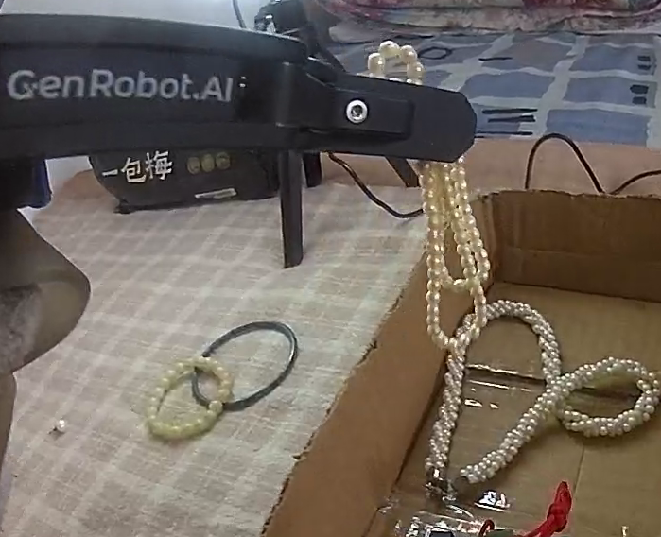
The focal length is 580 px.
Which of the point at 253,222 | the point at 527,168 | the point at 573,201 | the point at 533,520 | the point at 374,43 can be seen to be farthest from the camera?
the point at 374,43

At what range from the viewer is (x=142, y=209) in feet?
2.099

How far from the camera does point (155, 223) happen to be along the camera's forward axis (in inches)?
23.41

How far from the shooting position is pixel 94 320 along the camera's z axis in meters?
0.467

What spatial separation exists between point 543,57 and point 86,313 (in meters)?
0.751

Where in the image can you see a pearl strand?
(454, 233)

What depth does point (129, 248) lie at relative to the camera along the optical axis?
1.850ft

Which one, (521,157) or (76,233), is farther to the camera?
(76,233)

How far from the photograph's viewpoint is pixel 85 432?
35.1 cm

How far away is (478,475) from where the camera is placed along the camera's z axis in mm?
229

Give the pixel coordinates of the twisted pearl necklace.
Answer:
[582, 393]

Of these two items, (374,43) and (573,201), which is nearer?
(573,201)

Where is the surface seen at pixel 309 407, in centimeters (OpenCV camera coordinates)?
(-1.2, 7.4, 30.9)

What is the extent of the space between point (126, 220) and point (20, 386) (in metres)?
0.249

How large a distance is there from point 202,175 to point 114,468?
1.079 ft

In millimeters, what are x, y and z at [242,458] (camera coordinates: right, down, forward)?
(-49, 96, 293)

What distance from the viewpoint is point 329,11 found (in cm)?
118.5

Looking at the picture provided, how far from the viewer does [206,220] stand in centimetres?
55.7

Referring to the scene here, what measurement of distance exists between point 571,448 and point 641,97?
22.73 inches
